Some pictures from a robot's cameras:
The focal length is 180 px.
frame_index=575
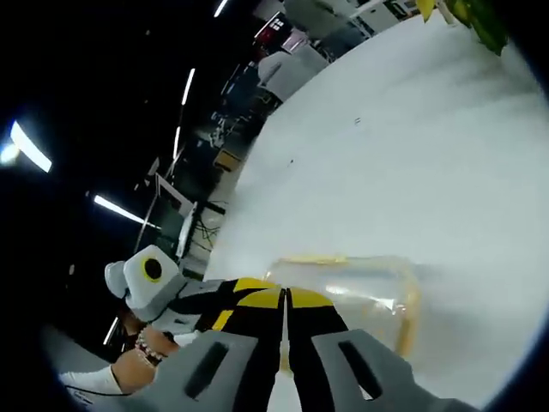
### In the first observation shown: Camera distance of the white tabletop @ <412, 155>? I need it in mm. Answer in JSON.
{"estimate_mm": 190}

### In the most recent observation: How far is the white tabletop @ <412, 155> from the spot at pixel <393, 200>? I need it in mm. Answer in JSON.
{"estimate_mm": 72}

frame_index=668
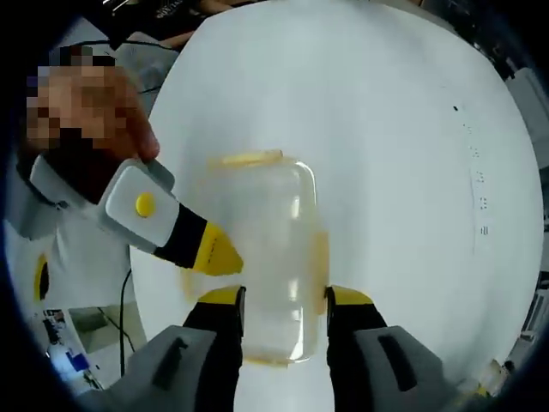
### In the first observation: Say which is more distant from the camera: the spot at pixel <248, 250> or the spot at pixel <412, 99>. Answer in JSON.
{"estimate": "spot at pixel <248, 250>"}

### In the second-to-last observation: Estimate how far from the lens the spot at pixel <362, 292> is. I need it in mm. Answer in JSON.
{"estimate_mm": 178}

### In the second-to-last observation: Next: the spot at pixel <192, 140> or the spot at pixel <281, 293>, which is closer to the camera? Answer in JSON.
{"estimate": "spot at pixel <281, 293>"}

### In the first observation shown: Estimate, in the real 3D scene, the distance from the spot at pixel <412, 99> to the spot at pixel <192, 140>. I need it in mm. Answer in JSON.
{"estimate_mm": 6043}

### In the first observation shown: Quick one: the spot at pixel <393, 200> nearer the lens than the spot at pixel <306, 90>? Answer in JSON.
{"estimate": true}

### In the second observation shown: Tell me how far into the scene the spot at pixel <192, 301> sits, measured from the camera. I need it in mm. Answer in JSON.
{"estimate_mm": 209}

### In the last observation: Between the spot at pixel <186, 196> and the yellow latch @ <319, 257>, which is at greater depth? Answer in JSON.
{"estimate": "spot at pixel <186, 196>"}

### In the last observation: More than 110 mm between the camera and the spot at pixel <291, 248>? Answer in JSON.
{"estimate": true}

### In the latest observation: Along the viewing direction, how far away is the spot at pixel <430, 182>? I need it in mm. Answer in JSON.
{"estimate_mm": 174}

